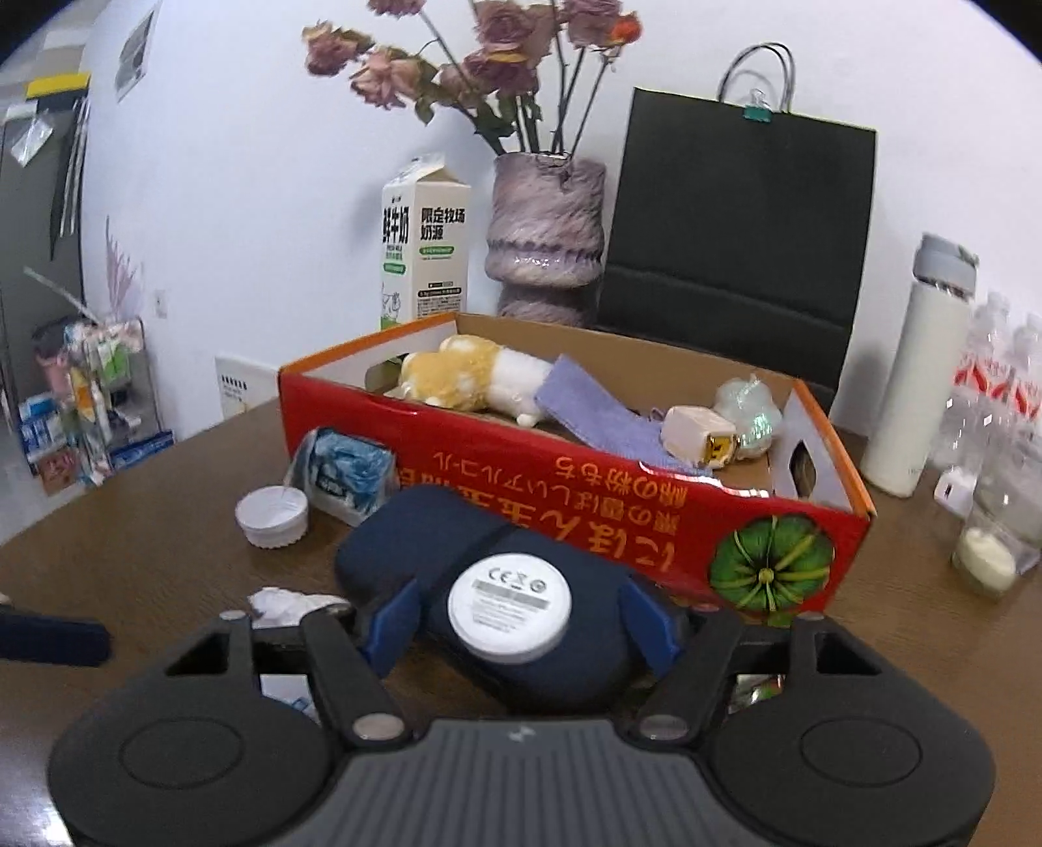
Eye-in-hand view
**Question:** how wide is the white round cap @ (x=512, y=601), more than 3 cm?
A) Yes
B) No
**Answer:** A

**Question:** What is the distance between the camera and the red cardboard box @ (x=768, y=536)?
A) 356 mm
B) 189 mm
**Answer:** B

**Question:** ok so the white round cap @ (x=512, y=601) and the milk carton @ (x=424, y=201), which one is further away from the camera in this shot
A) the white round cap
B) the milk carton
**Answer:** B

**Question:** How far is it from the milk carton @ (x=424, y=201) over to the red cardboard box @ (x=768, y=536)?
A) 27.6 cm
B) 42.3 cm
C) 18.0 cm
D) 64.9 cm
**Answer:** B

